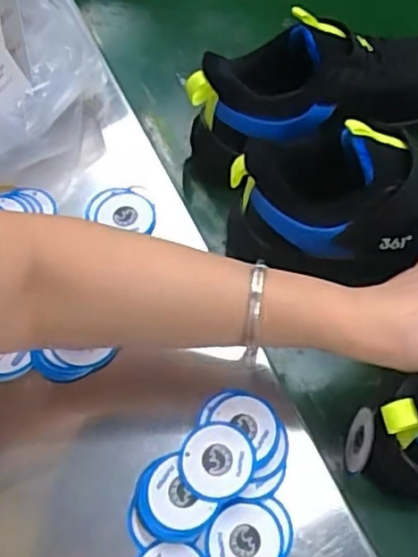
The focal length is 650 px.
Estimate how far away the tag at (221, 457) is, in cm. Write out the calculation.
Edge pixels: (216, 422), (216, 501)
Physical size ≈ 5.2 cm
Size in the image = 501 − 422 = 79 px
Distance = focal length × physical size / size in the image = 650 × 5.2 / 79 = 42.8 cm
